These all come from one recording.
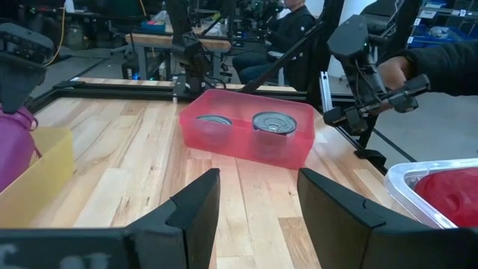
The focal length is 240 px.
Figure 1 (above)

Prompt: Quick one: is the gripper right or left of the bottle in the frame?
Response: right

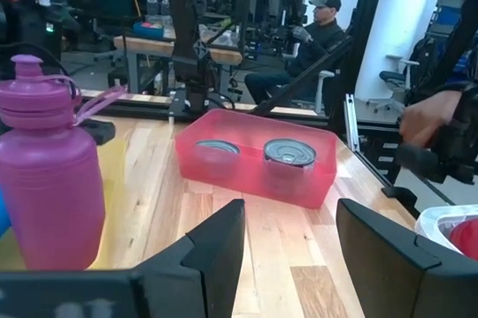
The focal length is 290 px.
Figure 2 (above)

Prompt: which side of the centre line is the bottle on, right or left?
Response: left

